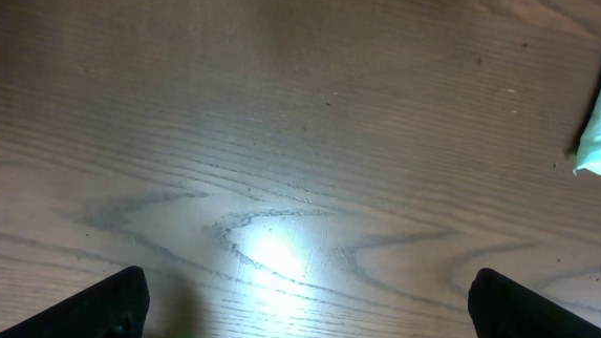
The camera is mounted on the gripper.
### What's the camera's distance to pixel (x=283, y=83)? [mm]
around 262 mm

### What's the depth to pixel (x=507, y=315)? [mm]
around 78 mm

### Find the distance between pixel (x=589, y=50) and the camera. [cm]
around 26.6 cm

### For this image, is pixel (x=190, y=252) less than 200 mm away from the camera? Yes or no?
no

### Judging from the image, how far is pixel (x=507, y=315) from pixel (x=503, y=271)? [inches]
around 11.2 in

